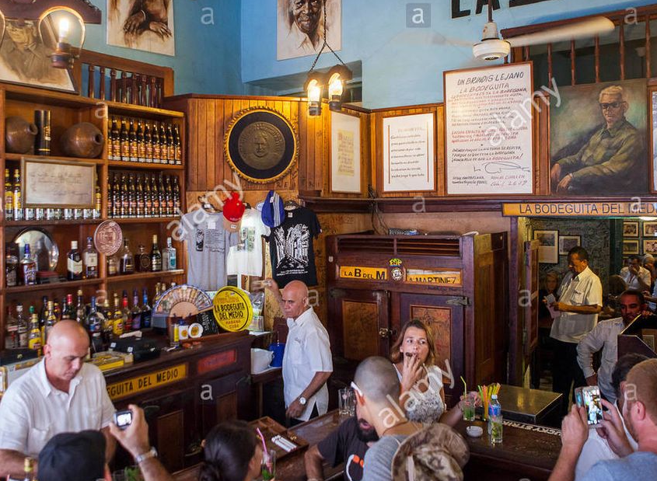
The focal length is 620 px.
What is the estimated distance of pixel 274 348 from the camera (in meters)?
6.01

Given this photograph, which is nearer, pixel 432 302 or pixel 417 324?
pixel 417 324

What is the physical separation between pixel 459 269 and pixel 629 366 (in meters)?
2.68

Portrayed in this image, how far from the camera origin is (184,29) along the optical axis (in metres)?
7.32

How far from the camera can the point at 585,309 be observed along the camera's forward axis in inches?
260

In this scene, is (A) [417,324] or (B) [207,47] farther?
(B) [207,47]

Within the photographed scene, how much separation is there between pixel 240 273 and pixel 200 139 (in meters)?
1.38

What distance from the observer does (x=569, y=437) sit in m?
2.70

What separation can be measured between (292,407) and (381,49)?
454cm

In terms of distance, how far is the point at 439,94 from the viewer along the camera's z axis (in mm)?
6943

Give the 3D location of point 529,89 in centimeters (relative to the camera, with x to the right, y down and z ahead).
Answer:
(199, -150, 620)

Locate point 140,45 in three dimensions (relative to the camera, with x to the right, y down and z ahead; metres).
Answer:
(-2.09, -2.16, 6.72)

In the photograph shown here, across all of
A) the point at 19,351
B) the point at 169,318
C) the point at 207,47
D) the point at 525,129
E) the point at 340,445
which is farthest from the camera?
the point at 207,47

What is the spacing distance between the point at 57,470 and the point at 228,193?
4149 millimetres

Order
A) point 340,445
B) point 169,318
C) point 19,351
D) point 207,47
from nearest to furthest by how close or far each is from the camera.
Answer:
1. point 340,445
2. point 19,351
3. point 169,318
4. point 207,47

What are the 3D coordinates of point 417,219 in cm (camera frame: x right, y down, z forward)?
(102, -24, 713)

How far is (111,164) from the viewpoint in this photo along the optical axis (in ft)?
17.2

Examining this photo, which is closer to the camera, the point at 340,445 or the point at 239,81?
the point at 340,445

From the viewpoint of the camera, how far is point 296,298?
15.7 ft

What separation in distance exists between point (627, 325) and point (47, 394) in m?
4.71

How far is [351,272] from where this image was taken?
649 cm

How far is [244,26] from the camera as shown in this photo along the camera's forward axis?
8.19 metres

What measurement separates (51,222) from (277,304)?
2305mm
